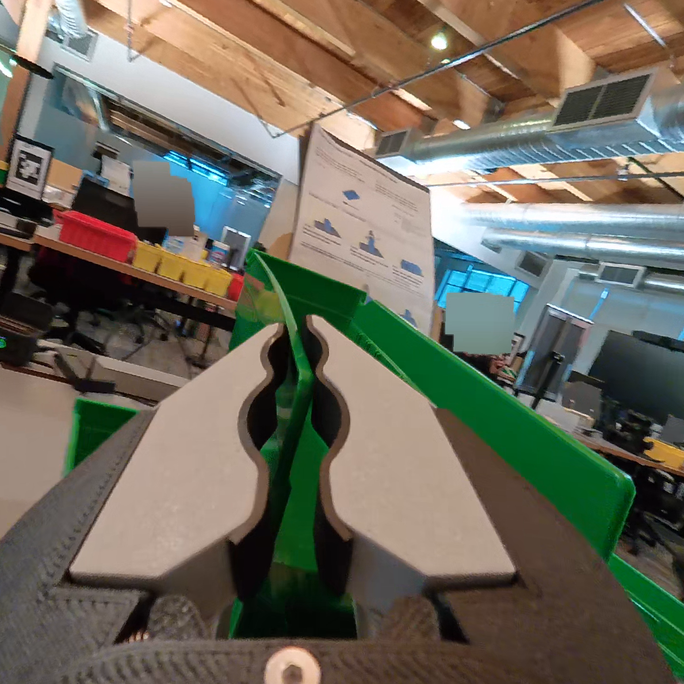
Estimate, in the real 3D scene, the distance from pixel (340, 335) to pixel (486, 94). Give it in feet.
The distance is about 19.3 feet.
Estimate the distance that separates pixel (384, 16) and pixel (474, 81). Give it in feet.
Roughly 3.9 feet in a straight line.
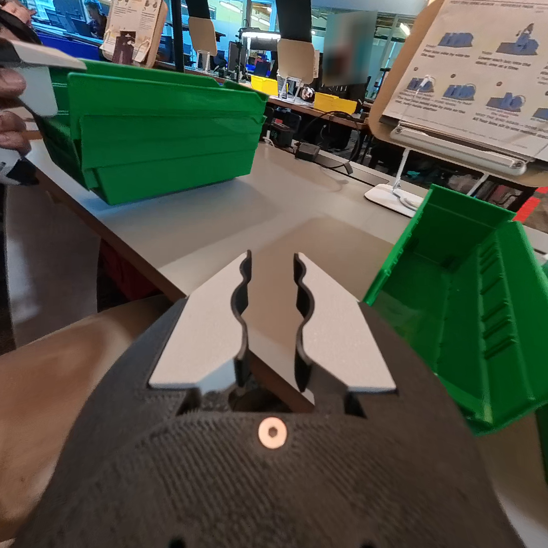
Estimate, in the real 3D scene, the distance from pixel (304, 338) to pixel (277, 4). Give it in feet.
The distance is about 7.8 feet.
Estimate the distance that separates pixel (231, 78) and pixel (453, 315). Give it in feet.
Roughly 9.0 feet in a straight line.
